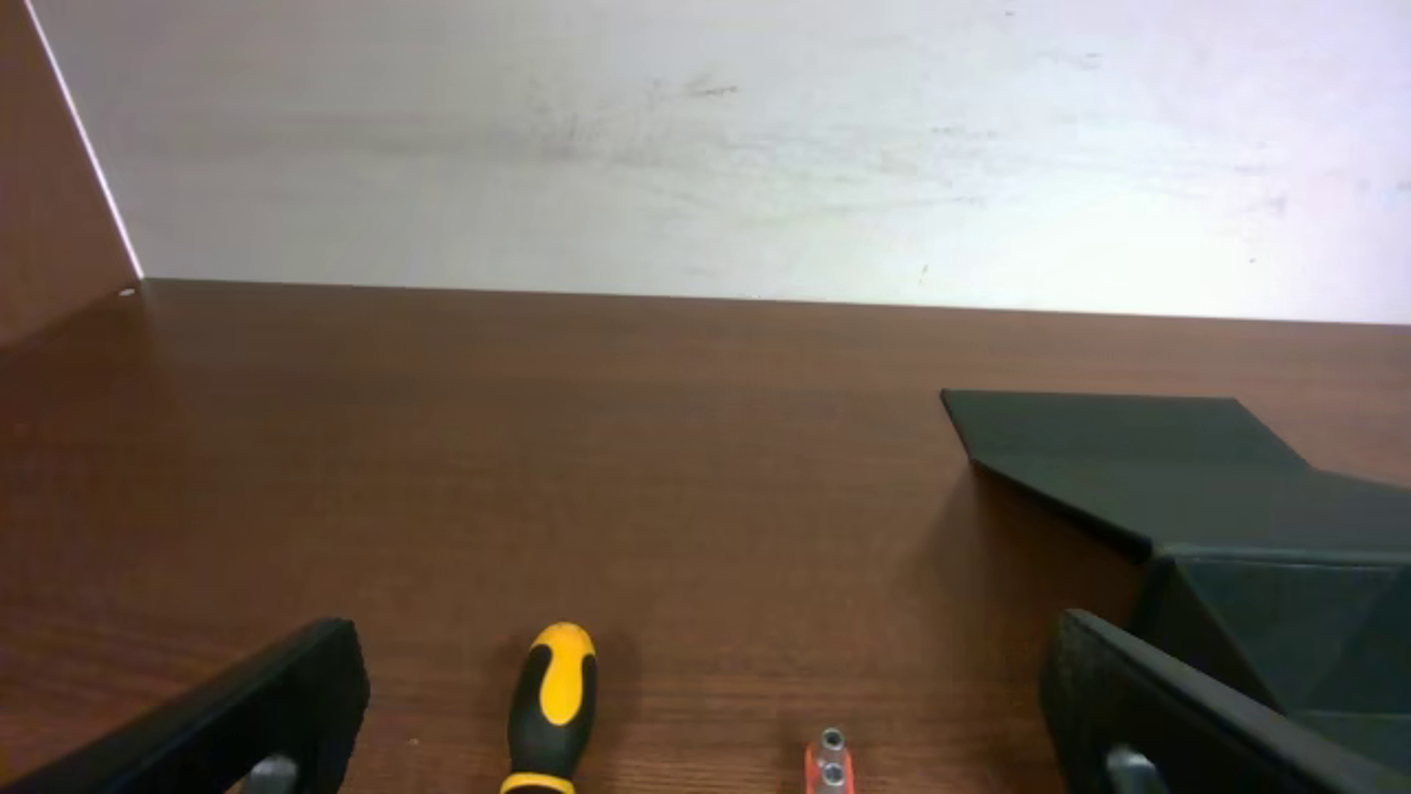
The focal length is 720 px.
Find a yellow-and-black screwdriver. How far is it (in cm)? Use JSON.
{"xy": [556, 693], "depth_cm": 24.9}
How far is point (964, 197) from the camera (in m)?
0.574
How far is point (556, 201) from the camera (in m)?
0.591
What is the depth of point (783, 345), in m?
0.552
